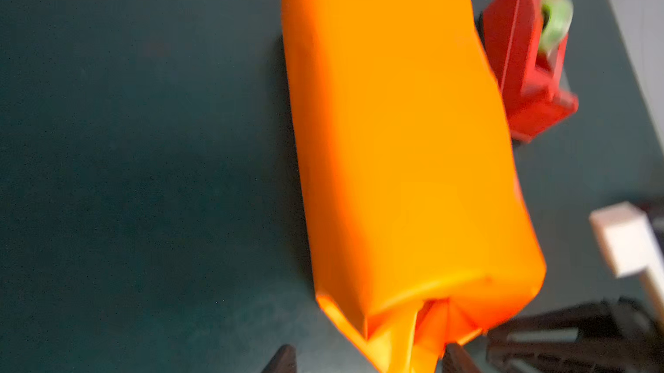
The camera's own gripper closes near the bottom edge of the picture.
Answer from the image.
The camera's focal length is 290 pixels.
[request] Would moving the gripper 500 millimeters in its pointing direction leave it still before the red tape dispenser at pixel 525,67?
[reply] No
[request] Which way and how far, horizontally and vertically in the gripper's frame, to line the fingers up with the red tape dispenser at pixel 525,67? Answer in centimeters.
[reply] right 16.0; up 6.5
